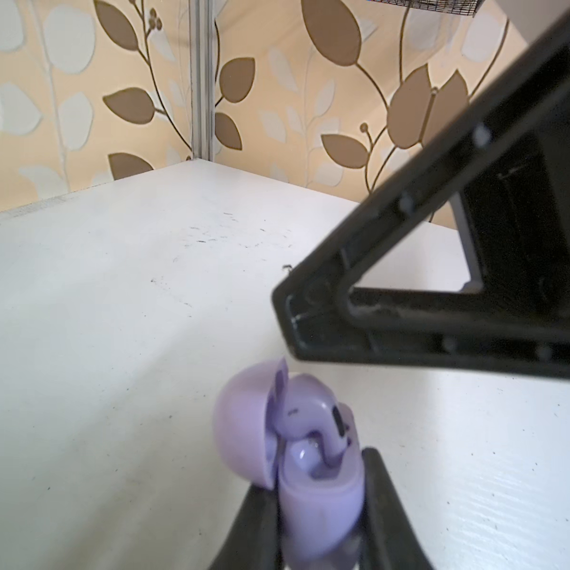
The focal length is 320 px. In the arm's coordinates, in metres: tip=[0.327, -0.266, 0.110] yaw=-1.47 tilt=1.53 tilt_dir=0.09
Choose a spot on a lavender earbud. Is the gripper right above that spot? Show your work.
Lavender earbud: pixel (306, 412)
Where the gripper would land: (320, 468)
Offset right in the picture ≈ -0.006 m
Offset up in the picture ≈ 0.000 m
Picture right, in the arm's axes = (cos(yaw), sin(yaw)) = (cos(-1.47), sin(-1.47)) = (0.101, -0.995)
Picture up, in the arm's axes = (-sin(yaw), cos(yaw)) = (0.995, 0.101)
Move = offset right × picture right + offset up × picture up = -0.006 × (0.101, -0.995) + 0.000 × (0.995, 0.101) = (-0.001, 0.006) m
New position = tip + move = (0.327, -0.266) + (-0.001, 0.006) = (0.326, -0.260) m
Distance to move = √((-0.001)² + 0.006²) = 0.006 m
Lined up (within 0.02 m)? 0.006 < 0.02, so yes
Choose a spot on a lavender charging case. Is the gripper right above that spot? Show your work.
Lavender charging case: pixel (321, 491)
Where the gripper would land: (320, 468)
Offset right in the picture ≈ -0.002 m
Offset up in the picture ≈ -0.017 m
Picture right, in the arm's axes = (cos(yaw), sin(yaw)) = (cos(-1.47), sin(-1.47)) = (0.101, -0.995)
Picture up, in the arm's axes = (-sin(yaw), cos(yaw)) = (0.995, 0.101)
Move = offset right × picture right + offset up × picture up = -0.002 × (0.101, -0.995) + (-0.017) × (0.995, 0.101) = (-0.017, 0.000) m
New position = tip + move = (0.327, -0.266) + (-0.017, 0.000) = (0.310, -0.266) m
Distance to move = √((-0.017)² + 0.000²) = 0.017 m
Lined up (within 0.02 m)? 0.017 < 0.02, so yes
